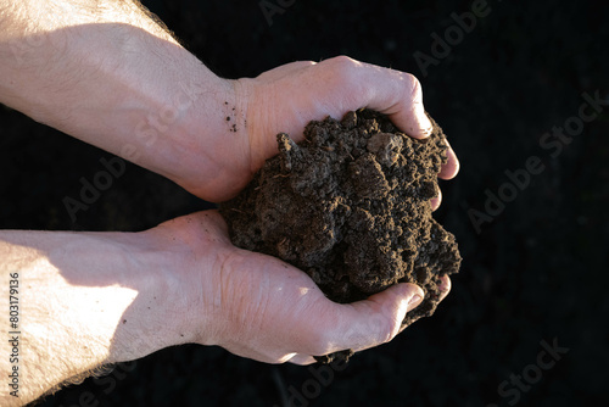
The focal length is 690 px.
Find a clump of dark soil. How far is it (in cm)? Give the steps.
Location: (350, 210)
Endpoints: (247, 185), (452, 237)
Apparent size = sqrt((452 - 247)^2 + (237 - 185)^2) = 211 px
Physical size: about 12.5 cm
Distance = focal length * physical size / apparent size = 690 * 12.5 / 211 = 40.9 cm
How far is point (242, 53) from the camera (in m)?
0.55
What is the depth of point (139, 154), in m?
0.42
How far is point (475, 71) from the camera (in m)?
0.56
